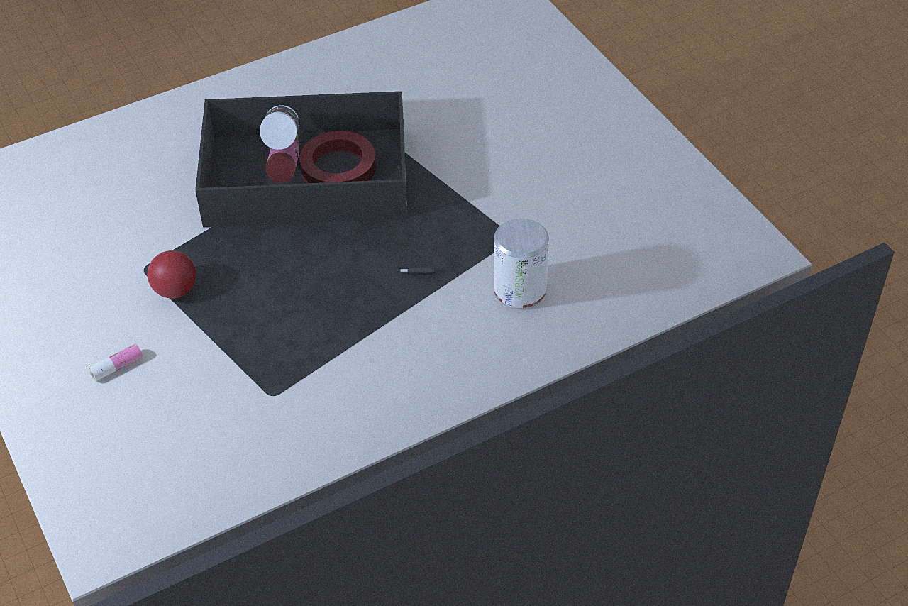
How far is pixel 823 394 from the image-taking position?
2.042 metres

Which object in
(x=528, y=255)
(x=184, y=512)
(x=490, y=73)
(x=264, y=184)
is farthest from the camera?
(x=490, y=73)

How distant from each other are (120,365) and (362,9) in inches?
79.42

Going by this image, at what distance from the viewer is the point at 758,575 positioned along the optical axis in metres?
2.387

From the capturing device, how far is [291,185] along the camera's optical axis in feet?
6.685

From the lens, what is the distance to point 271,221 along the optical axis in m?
2.086

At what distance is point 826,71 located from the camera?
352.8 centimetres

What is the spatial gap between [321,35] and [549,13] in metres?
1.345

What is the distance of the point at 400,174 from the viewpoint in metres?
2.154

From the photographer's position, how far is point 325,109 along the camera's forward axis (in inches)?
86.09

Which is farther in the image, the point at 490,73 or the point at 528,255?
the point at 490,73

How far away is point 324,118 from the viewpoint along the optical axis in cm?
220.0

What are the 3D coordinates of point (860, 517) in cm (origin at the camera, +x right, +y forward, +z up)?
(76.1, 266.4, -40.1)

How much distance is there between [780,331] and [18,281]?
1061 millimetres

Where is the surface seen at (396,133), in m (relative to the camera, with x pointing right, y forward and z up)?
(-0.089, 2.217, 0.264)

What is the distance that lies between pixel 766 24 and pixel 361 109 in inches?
70.57

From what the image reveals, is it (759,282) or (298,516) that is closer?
(298,516)
